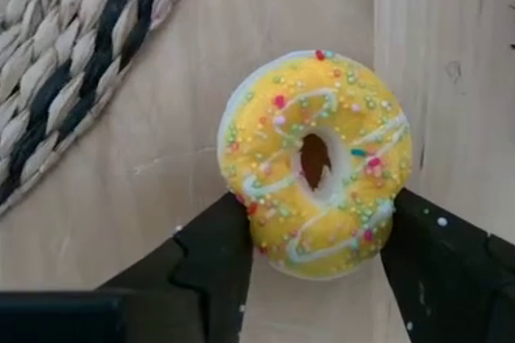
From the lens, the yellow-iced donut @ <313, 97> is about 8.7 cm away.
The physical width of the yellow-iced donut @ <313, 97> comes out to 4.0 cm.
